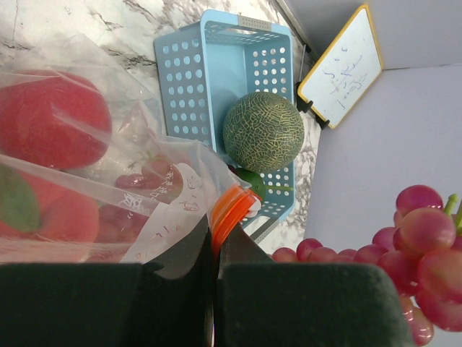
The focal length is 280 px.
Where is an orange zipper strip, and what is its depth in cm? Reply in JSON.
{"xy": [232, 208], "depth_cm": 10.7}
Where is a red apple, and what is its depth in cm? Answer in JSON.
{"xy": [54, 119], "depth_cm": 21.7}
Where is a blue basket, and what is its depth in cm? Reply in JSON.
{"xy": [216, 80], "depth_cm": 42.1}
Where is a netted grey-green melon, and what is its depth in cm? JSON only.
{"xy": [263, 131], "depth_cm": 37.3}
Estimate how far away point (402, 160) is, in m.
0.74
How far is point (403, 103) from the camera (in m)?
0.76
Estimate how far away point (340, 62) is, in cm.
63.3
